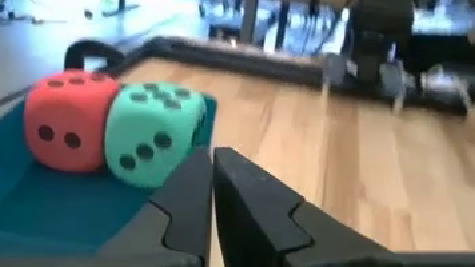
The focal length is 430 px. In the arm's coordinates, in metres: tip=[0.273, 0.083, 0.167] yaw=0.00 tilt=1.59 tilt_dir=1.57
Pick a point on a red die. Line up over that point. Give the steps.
Red die: at (67, 122)
Going straight down, the gripper lands: below the picture
Gap right in the picture ≈ -0.101 m
Gap up in the picture ≈ 0.268 m
Picture right, in the arm's axes = (cos(yaw), sin(yaw)) = (cos(0.00), sin(0.00)) = (1.000, 0.000)
Picture up, in the arm's axes = (-sin(yaw), cos(yaw)) = (0.000, 1.000)
Move = gap right · picture right + gap up · picture up = -0.101 · (1.000, 0.000) + 0.268 · (0.000, 1.000) = (-0.101, 0.268) m
Goal = tip + move = (0.273, 0.083) + (-0.101, 0.268) = (0.172, 0.351) m
Distance to move = √((-0.101)² + 0.268²) = 0.286 m
Lined up to begin with (within 0.02 m)? 0.286 ≥ 0.02, so no
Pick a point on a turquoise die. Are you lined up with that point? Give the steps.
Turquoise die: at (152, 132)
Going straight down, the gripper lands: below the picture
Gap right in the picture ≈ -0.023 m
Gap up in the picture ≈ 0.253 m
Picture right, in the arm's axes = (cos(yaw), sin(yaw)) = (cos(0.00), sin(0.00)) = (1.000, 0.000)
Picture up, in the arm's axes = (-sin(yaw), cos(yaw)) = (0.000, 1.000)
Move = gap right · picture right + gap up · picture up = -0.023 · (1.000, 0.000) + 0.253 · (0.000, 1.000) = (-0.023, 0.253) m
Goal = tip + move = (0.273, 0.083) + (-0.023, 0.253) = (0.250, 0.336) m
Distance to move = √((-0.023)² + 0.253²) = 0.254 m
Lined up (within 0.02 m)? 0.254 ≥ 0.02, so no
